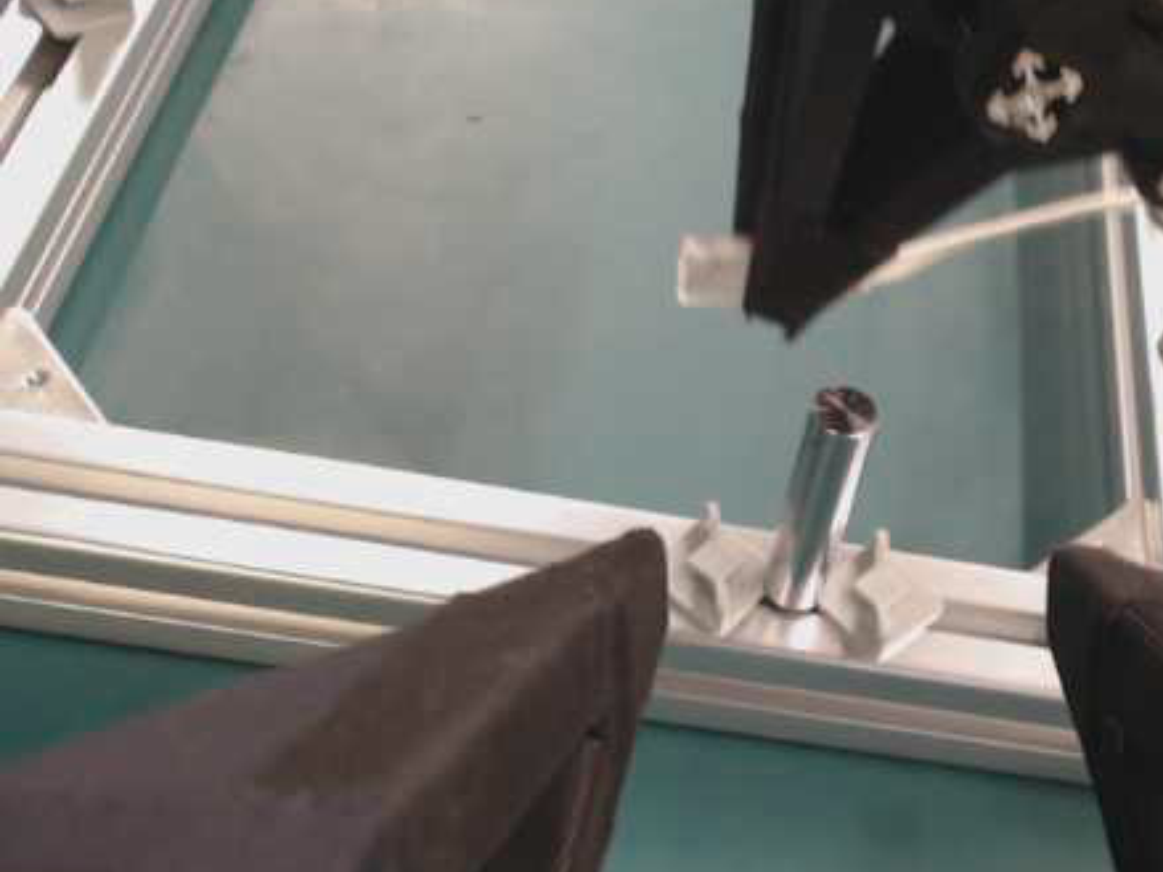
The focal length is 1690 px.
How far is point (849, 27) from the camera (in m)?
0.218
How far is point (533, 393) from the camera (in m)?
0.383
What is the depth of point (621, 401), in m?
0.388
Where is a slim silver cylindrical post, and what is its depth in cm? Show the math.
Location: (838, 433)
Opposite edges: (786, 490), (850, 508)
Size in pixels = √((850 − 786)² + (508 − 490)²) = 66 px
True size ≈ 1.2 cm
Distance = focal length × true size / size in pixels = 1690 × 1.2 / 66 = 30.7 cm
